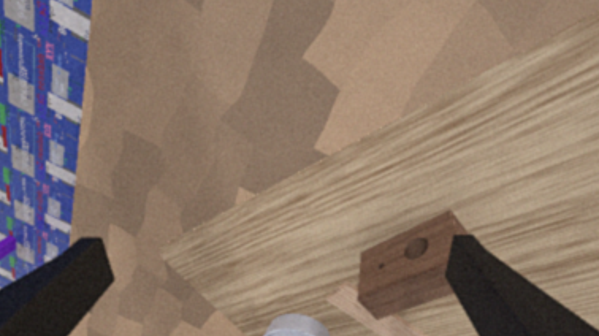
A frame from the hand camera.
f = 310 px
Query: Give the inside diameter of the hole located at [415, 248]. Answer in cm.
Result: 2
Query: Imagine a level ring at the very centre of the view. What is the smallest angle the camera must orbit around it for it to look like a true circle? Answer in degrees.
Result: 32
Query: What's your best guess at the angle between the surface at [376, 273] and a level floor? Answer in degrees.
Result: 88
